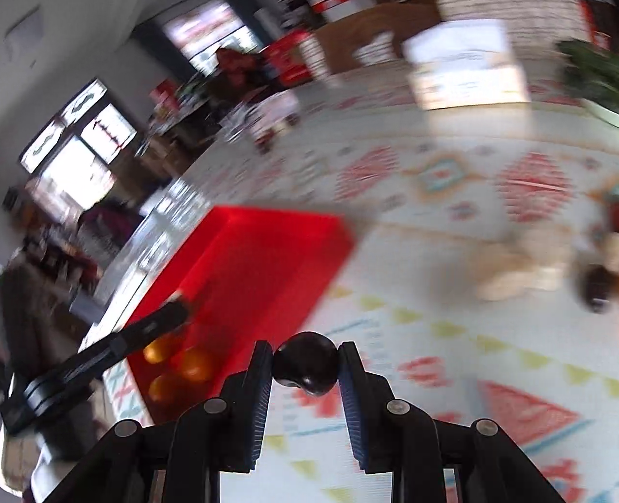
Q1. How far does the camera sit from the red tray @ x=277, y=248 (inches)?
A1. 12.2 in.

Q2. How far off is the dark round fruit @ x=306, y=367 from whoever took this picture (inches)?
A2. 4.2 in.

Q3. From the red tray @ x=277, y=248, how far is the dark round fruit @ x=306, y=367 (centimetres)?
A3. 21.2 cm.

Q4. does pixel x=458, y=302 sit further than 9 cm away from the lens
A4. Yes.

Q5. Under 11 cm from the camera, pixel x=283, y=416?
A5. No.

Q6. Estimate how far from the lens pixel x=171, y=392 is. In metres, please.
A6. 0.228 m.

